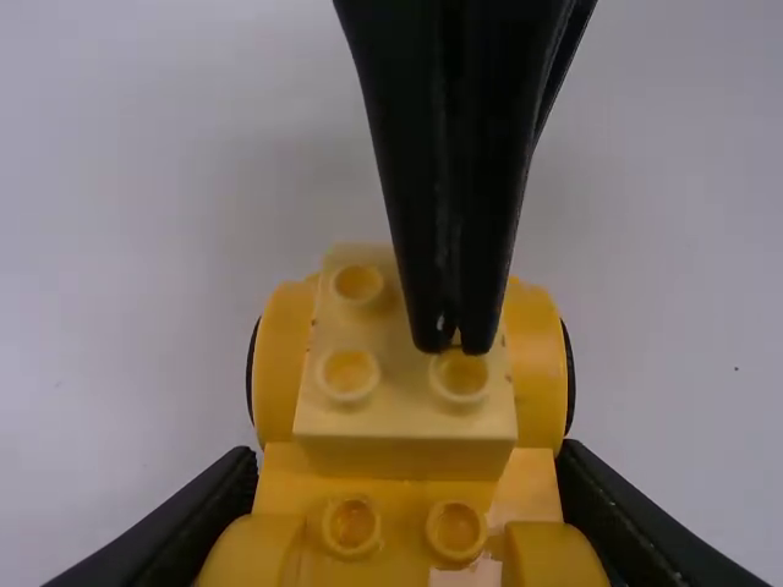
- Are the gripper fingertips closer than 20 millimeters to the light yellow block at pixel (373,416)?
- no
